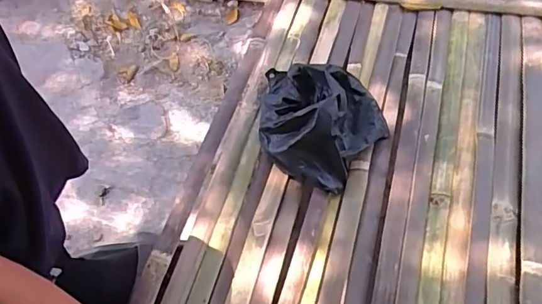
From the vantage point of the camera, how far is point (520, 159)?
0.671 metres

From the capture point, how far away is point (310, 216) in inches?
25.34

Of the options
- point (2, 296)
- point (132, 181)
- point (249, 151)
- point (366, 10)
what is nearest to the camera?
point (2, 296)

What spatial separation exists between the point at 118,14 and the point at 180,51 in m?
0.198

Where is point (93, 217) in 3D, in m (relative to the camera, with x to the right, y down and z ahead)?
(-0.295, 0.108, 0.778)

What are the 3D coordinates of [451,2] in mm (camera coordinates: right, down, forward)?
(348, -288, 901)

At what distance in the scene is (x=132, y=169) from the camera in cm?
82.3

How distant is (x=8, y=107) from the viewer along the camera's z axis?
40.5 centimetres

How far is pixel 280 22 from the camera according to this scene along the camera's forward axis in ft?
2.929

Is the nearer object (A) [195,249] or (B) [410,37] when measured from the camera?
(A) [195,249]

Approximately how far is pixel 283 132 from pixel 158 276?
25.6cm

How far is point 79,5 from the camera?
1.101 meters

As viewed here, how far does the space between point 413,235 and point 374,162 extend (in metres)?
0.124

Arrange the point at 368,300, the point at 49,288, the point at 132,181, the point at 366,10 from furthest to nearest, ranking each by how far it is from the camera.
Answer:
the point at 366,10
the point at 132,181
the point at 368,300
the point at 49,288

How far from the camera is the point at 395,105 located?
759 millimetres

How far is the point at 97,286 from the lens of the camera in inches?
24.88

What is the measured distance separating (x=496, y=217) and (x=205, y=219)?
39.4cm

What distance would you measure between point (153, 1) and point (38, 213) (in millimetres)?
688

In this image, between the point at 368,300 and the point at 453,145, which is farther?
the point at 453,145

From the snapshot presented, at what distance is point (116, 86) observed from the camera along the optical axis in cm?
94.1

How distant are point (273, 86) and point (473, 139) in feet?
1.067

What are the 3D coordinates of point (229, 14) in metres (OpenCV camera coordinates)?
(-0.089, -0.297, 1.007)

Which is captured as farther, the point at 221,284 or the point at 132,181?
the point at 132,181
